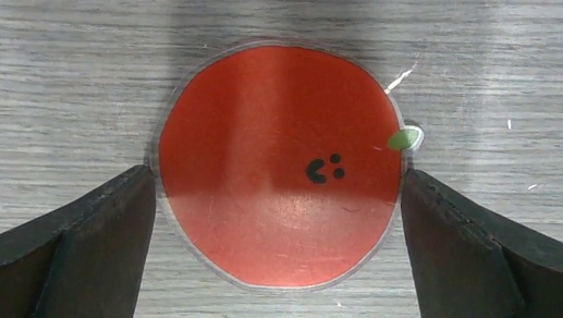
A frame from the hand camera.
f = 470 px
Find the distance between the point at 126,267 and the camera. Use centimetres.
12.6
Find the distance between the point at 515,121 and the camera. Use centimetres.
14.4
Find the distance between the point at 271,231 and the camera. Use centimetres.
15.8
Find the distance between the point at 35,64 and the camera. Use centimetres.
13.6
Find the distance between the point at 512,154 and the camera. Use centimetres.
14.9
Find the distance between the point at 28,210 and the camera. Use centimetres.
15.8
